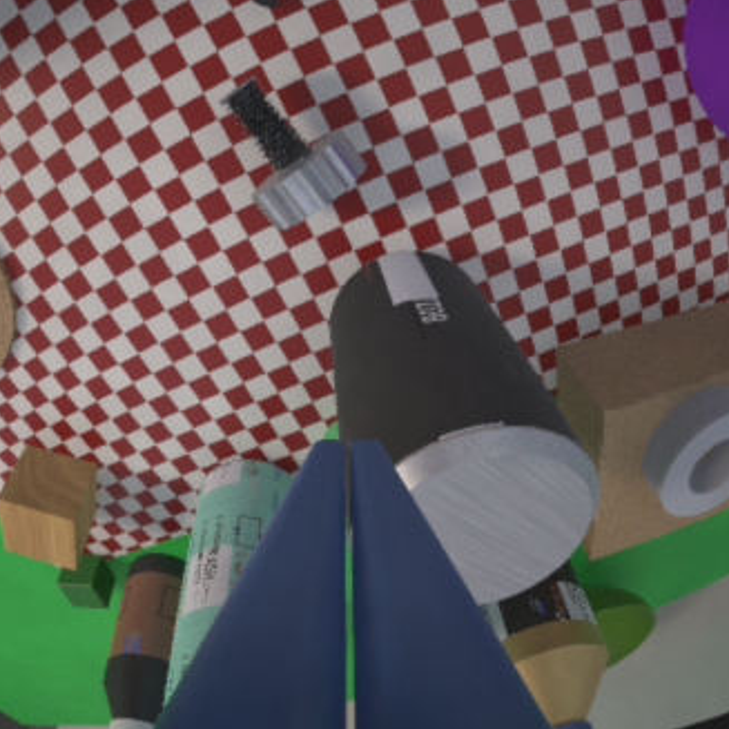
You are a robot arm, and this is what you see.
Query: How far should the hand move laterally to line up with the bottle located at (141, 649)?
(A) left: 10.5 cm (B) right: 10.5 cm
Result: (A) left: 10.5 cm
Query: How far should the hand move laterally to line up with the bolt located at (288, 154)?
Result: Left: 1.8 cm.
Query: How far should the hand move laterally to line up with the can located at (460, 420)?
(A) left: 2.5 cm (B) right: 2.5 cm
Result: (B) right: 2.5 cm
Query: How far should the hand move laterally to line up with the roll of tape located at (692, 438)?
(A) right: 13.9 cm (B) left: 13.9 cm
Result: (A) right: 13.9 cm
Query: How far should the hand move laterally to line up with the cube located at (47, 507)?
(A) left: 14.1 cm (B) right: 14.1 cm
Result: (A) left: 14.1 cm
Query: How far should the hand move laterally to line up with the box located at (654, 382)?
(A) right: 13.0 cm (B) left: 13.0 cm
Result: (A) right: 13.0 cm
